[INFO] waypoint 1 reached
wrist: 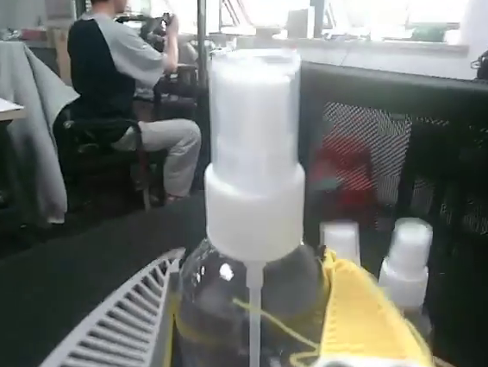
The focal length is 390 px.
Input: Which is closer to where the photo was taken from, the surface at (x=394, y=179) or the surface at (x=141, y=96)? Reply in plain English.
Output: The closer one is the surface at (x=394, y=179).
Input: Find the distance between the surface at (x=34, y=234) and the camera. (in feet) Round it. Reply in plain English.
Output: The surface at (x=34, y=234) sits about 6 ft away.
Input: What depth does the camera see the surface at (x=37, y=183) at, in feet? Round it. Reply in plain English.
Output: Depth: 5 ft.
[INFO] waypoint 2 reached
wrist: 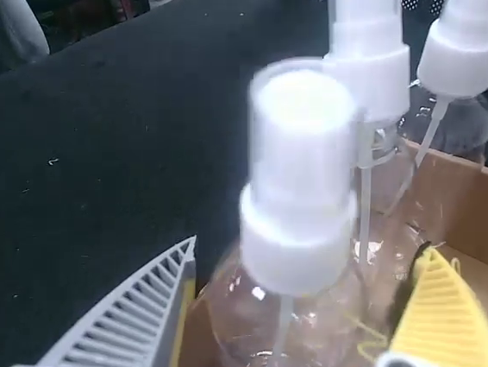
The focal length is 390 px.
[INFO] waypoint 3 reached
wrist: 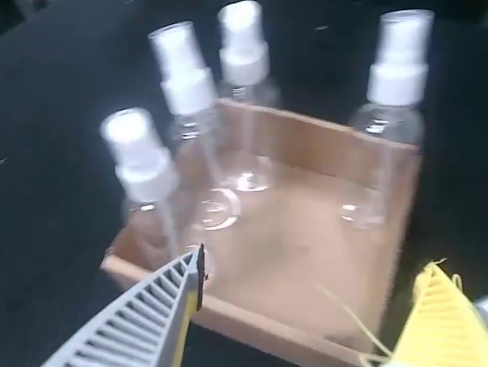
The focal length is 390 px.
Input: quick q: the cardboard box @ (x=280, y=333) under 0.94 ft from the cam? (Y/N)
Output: Y
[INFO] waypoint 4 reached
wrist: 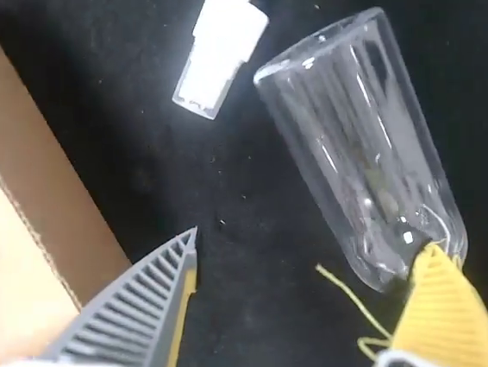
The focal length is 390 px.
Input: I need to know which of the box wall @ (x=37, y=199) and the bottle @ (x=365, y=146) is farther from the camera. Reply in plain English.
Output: The bottle, by depth.
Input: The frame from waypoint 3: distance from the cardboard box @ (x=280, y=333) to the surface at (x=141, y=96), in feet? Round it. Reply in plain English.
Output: About 1 ft.
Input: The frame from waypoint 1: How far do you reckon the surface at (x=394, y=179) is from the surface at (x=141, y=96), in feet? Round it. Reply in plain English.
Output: Looks like 6 ft.
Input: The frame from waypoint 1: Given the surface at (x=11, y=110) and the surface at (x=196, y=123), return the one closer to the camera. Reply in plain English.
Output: The surface at (x=11, y=110) sits closer.
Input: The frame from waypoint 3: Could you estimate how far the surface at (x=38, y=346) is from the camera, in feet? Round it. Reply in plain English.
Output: It's 1 ft away.
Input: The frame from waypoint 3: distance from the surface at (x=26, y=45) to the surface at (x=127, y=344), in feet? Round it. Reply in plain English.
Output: Estimated: 2 ft.
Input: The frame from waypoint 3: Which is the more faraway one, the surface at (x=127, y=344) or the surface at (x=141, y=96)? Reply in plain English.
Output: Probably the surface at (x=141, y=96).
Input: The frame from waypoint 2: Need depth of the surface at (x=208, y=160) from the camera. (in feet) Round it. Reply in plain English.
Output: The surface at (x=208, y=160) sits about 1 ft away.
